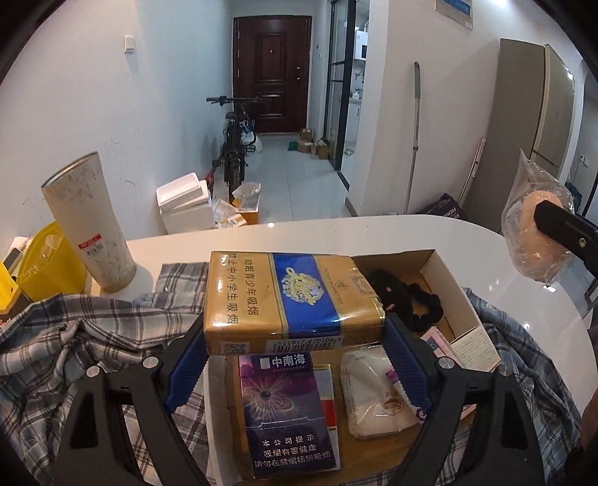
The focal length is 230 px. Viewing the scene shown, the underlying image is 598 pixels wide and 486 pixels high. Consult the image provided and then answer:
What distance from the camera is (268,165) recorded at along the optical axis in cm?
246.0

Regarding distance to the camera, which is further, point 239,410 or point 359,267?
point 359,267

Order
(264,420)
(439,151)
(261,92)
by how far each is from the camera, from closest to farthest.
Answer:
(264,420) → (439,151) → (261,92)

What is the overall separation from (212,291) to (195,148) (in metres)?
1.999

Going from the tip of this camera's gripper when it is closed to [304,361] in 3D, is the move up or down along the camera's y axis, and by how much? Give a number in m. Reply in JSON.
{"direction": "down", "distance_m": 0.039}

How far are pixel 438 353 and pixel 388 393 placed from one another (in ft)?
0.163

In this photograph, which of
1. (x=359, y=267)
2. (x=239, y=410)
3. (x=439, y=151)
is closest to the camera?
(x=239, y=410)

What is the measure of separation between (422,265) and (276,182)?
2.027 metres

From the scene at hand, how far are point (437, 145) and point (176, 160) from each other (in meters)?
1.747

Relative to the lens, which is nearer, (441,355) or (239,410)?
(441,355)

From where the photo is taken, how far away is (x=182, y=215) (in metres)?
1.109

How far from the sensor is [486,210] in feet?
4.142

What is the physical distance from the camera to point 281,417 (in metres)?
0.114

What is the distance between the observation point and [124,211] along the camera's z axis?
2.524ft

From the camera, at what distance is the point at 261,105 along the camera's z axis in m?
3.154

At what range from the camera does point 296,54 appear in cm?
260.2

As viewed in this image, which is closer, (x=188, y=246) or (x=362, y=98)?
(x=188, y=246)

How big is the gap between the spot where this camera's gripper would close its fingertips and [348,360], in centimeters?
7.5

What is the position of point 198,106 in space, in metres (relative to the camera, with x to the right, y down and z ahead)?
(-0.889, -1.285, 1.586)

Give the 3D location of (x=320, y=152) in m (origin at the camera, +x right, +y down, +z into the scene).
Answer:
(0.266, -1.218, 2.620)

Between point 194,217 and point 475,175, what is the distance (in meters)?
1.985

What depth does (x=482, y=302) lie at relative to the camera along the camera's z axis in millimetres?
236

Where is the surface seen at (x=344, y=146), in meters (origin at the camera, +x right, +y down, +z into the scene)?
(0.519, -1.210, 2.404)

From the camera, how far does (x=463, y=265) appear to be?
0.293 m

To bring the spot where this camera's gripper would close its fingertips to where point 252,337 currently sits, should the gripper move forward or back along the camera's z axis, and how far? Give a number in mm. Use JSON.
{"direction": "back", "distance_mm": 44}

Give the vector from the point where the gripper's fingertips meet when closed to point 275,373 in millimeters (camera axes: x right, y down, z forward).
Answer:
(-15, 44, 5)

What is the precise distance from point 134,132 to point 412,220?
1.165m
